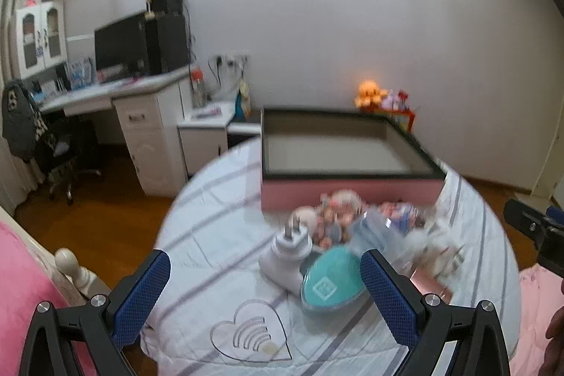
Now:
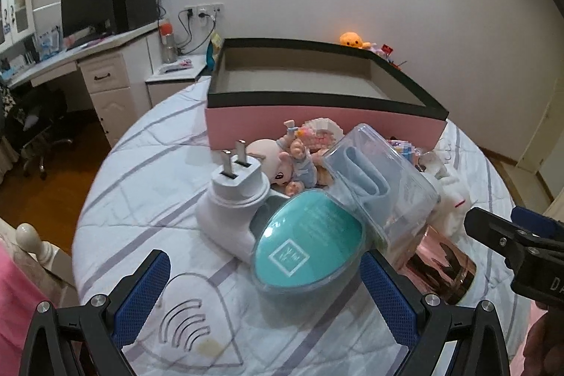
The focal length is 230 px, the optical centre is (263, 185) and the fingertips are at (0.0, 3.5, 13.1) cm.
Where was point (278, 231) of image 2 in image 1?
[318, 272]
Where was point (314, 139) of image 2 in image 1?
[340, 208]
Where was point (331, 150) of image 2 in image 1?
[352, 223]
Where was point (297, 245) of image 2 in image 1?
[330, 280]
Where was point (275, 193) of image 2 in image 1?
[315, 248]
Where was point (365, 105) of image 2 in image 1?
[378, 178]
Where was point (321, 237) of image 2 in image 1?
[344, 276]
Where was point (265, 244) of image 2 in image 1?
[309, 280]
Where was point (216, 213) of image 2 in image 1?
[277, 262]
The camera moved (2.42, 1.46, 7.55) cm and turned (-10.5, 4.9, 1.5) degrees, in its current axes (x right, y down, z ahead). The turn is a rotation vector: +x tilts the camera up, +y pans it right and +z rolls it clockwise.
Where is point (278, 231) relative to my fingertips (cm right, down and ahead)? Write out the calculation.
Match in image 1: (318, 272)
Lens distortion: too large to triangulate
Depth ≈ 12.2 cm
Right of the camera = (x − centre x) × depth / focal length = (278 − 263) × 12.2 / 230 = 0.8 cm
Down from the camera = (y − centre y) × depth / focal length = (231 − 185) × 12.2 / 230 = 2.4 cm
From the fingertips = (right, down, depth) − fingertips = (0.8, 2.4, 12.2) − (0.0, 3.5, 13.1) = (0.8, -1.1, -0.9) cm
Between the fingers? maybe
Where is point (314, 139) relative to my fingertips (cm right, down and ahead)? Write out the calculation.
Match in image 1: (340, 208)
Lens distortion: too large to triangulate
Depth ≈ 17.9 cm
Right of the camera ≈ 4.1 cm
Down from the camera ≈ -3.7 cm
From the fingertips = (right, down, depth) − fingertips = (4.1, -3.7, 17.9) − (0.0, 3.5, 13.1) = (4.1, -7.2, 4.8) cm
Between the fingers? no
